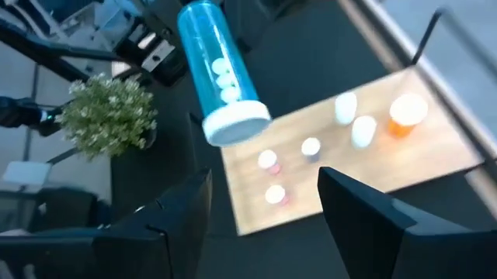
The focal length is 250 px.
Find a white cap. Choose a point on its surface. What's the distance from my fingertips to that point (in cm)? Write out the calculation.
Where the fingertips would meet: pixel (271, 180), depth ≈ 10.9 cm
White cap: pixel (238, 120), depth ≈ 9.2 cm
Ahead = object depth - fingertip depth = 9.2 - 10.9 = -1.7 cm
Right of the fingertips ≈ -1.4 cm
Down from the fingertips ≈ -2.5 cm
Distance = sqrt(ahead^2 + right^2 + down^2) = sqrt((-1.7)^2 + (-1.4)^2 + (-2.5)^2) = 3.3 cm
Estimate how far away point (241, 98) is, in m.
0.095
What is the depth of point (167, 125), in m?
0.672
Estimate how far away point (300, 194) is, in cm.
44.6
